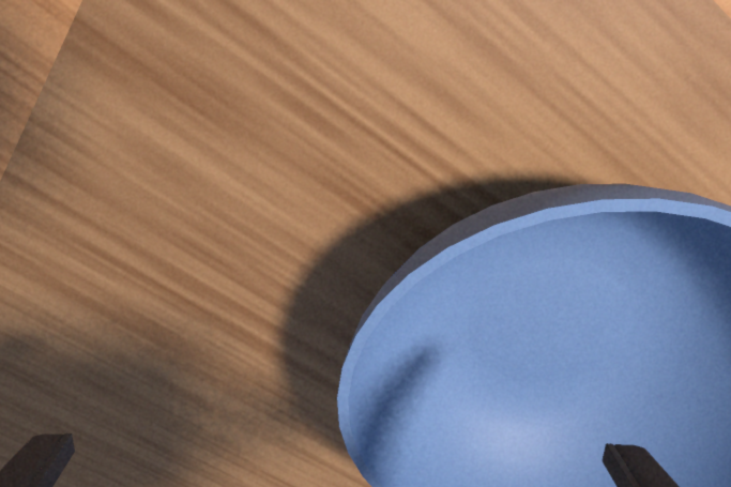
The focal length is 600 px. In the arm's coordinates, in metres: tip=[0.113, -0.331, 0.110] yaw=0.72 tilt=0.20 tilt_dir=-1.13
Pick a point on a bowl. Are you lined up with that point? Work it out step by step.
Bowl: at (579, 356)
Going straight down, the gripper lands at: (356, 248)
Gap right in the image ≈ 0.077 m
Gap up in the image ≈ -0.035 m
Image right, in the arm's axes = (cos(yaw), sin(yaw)) = (cos(0.72), sin(0.72)) = (0.752, 0.659)
Image up, in the arm's axes = (-sin(yaw), cos(yaw)) = (-0.659, 0.752)
Move = gap right · image right + gap up · image up = 0.077 · (0.752, 0.659) + (-0.035) · (-0.659, 0.752) = (0.081, 0.024) m
Target = tip + move = (0.113, -0.331) + (0.081, 0.024) = (0.194, -0.307) m
Distance to move = √(0.081² + 0.024²) = 0.084 m
Lined up (within 0.02 m)? 0.084 ≥ 0.02, so no
